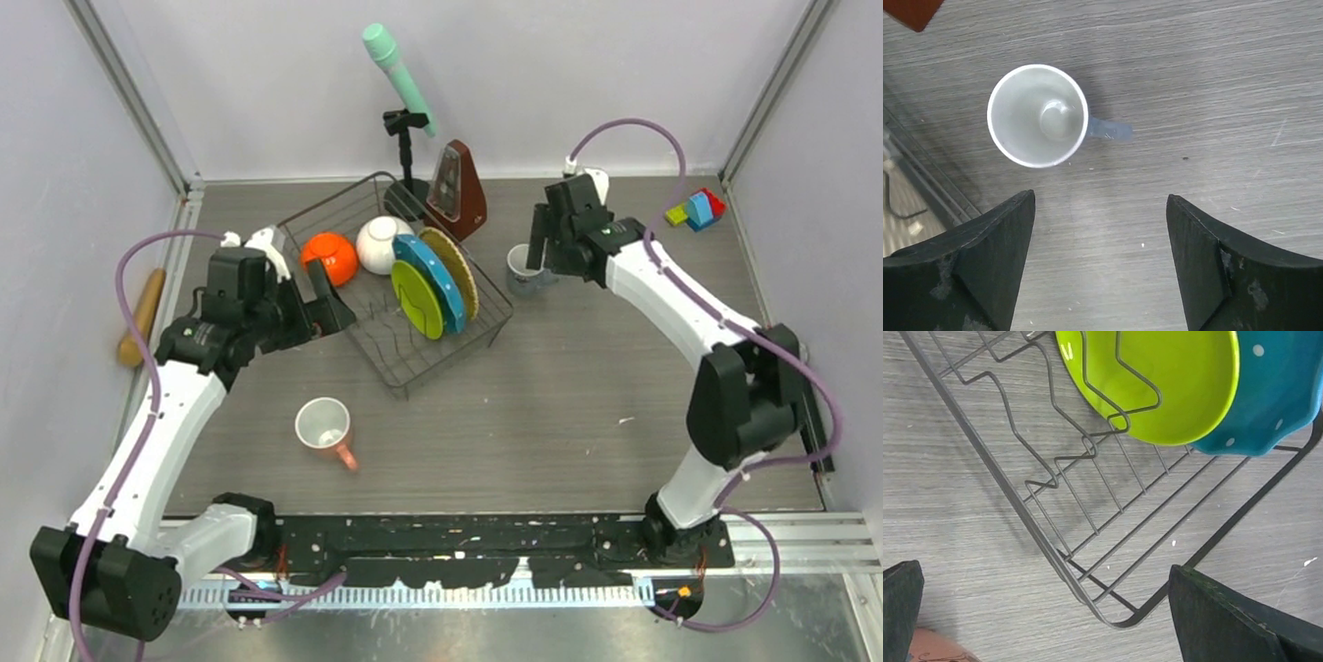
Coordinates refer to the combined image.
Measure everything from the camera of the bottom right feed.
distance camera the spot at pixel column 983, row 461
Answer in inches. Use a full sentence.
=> From the lens, the spot at pixel column 983, row 461 is about 12.7 inches away.
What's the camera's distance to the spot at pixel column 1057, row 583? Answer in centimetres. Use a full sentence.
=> In this image, the depth of the spot at pixel column 1057, row 583 is roughly 36.9 centimetres.
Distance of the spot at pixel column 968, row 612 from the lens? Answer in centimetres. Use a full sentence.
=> The distance from the camera to the spot at pixel column 968, row 612 is 32.5 centimetres.
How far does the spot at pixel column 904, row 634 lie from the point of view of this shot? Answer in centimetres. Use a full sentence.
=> Relative to the camera, the spot at pixel column 904, row 634 sits at a depth of 12.2 centimetres.
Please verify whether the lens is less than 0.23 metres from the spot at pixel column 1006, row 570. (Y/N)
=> N
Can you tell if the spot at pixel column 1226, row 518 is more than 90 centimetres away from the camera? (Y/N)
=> N
